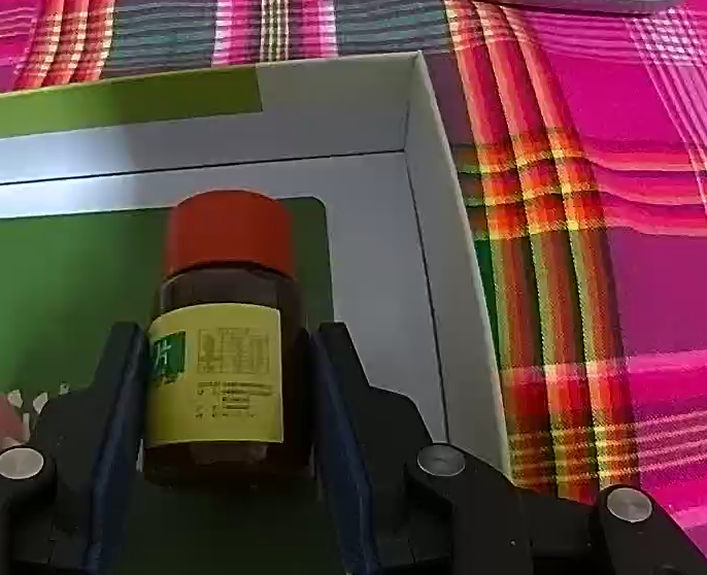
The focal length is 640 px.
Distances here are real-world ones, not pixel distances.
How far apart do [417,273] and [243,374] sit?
5.7 cm

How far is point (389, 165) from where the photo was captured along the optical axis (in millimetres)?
161

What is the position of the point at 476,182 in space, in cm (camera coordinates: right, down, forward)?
(3.2, -2.6, 16.1)

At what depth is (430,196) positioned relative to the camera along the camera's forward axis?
14.0cm

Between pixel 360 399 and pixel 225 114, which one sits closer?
pixel 360 399

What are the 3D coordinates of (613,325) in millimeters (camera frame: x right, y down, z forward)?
(63, 11, 144)

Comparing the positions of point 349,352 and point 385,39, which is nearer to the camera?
point 349,352

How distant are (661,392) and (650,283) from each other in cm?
2.8

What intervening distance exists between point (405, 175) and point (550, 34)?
78 millimetres

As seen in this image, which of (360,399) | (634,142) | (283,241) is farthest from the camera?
(634,142)

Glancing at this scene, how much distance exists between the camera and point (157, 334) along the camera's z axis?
0.11m

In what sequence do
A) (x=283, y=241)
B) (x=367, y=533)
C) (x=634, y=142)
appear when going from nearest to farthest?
(x=367, y=533), (x=283, y=241), (x=634, y=142)

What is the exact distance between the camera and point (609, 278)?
14.9cm

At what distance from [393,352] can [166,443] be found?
56 millimetres

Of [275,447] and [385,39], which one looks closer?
[275,447]

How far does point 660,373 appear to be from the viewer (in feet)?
0.46

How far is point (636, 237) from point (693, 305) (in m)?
0.02

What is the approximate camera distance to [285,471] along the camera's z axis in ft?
0.36

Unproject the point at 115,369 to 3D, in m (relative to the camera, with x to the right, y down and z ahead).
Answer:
(-0.038, 0.014, 0.098)

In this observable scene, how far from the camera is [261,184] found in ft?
0.52

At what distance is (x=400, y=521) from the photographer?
8.0 cm

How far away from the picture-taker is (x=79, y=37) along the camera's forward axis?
7.33 inches

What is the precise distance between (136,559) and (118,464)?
4.7cm
